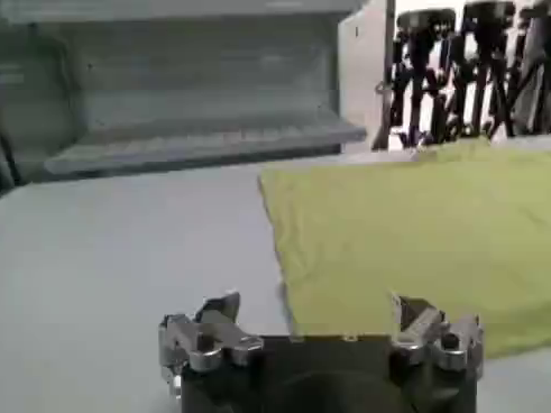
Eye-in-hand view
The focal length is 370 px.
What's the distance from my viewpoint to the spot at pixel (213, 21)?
126.9 centimetres.
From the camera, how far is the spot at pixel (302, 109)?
Around 141.8 centimetres.
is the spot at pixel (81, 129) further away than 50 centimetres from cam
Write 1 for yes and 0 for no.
1
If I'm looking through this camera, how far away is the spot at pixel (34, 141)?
About 100.8 centimetres from the camera.
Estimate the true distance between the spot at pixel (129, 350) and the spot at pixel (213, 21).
Roughly 124.9 centimetres.
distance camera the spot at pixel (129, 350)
Maybe 25.6 centimetres.
